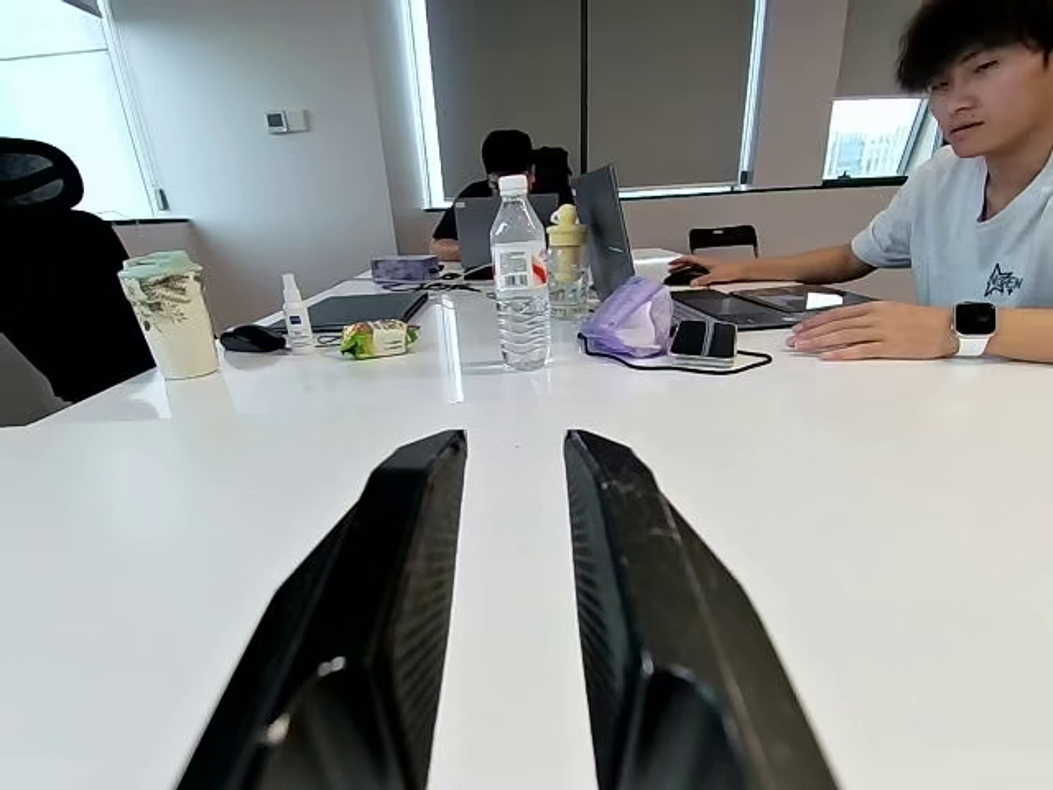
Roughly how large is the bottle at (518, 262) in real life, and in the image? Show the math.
Physical span ~ 21.5 cm
Endpoints: (513, 176), (526, 370)
Apparent span = sqrt((526 - 513)**2 + (370 - 176)**2) = 194 px
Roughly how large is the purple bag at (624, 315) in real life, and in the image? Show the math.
Physical span ~ 10.0 cm
Endpoints: (597, 311), (671, 322)
Apparent span = sqrt((671 - 597)**2 + (322 - 311)**2) = 75 px
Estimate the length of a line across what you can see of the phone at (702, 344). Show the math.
Physical span ~ 7.5 cm
Endpoints: (672, 344), (736, 344)
Apparent span = 736 - 672 = 64 px
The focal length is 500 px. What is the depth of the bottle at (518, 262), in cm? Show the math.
Depth = focal length * physical span / apparent span = 500 * 21.5 / 194 = 55.4 cm
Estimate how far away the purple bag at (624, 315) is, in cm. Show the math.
Depth = focal length * physical span / apparent span = 500 * 10.0 / 75 = 66.7 cm
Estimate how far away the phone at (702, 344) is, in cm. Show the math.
Depth = focal length * physical span / apparent span = 500 * 7.5 / 64 = 58.6 cm
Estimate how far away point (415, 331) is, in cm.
78.1
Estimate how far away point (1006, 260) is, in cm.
68.2
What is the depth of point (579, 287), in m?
0.853
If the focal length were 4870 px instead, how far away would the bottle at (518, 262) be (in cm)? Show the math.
Depth = focal length * physical span / apparent span = 4870 * 21.5 / 194 = 539.7 cm
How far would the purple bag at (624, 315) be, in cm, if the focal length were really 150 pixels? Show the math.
Depth = focal length * physical span / apparent span = 150 * 10.0 / 75 = 20.0 cm
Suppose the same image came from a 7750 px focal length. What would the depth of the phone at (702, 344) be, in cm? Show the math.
Depth = focal length * physical span / apparent span = 7750 * 7.5 / 64 = 908.2 cm
